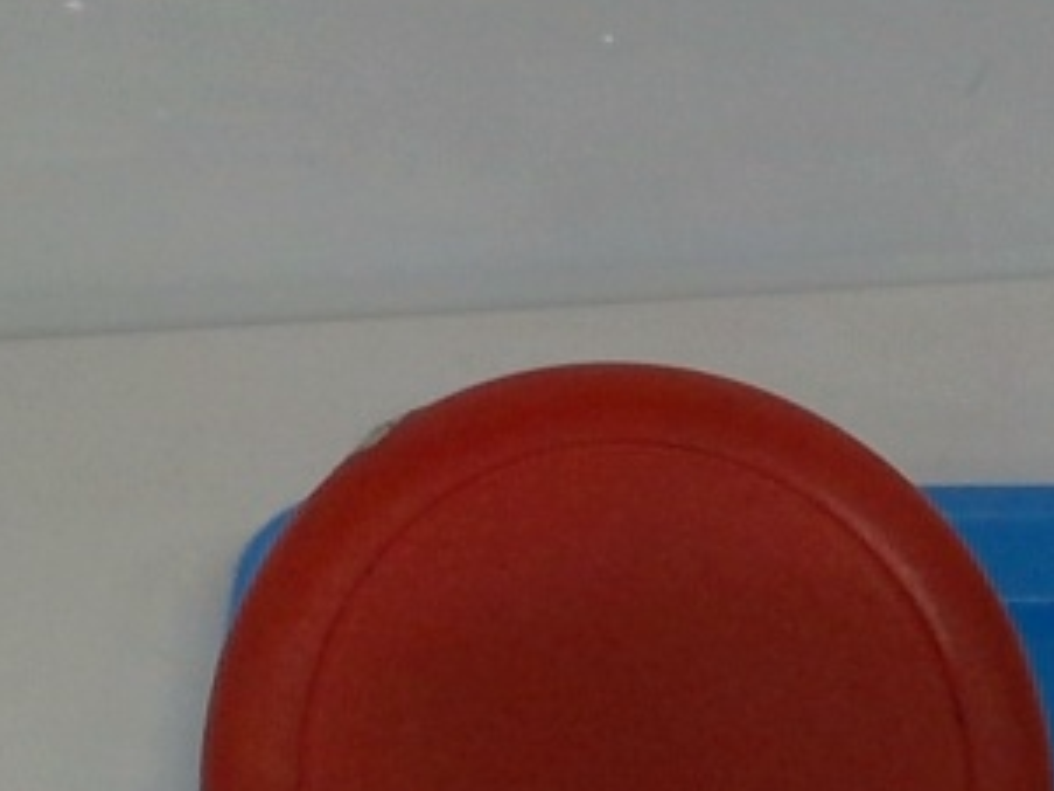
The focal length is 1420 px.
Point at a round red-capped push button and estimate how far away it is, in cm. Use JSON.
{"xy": [632, 778], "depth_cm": 6.4}
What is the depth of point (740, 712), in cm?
6.5
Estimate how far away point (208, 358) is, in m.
0.55
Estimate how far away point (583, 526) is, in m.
0.07
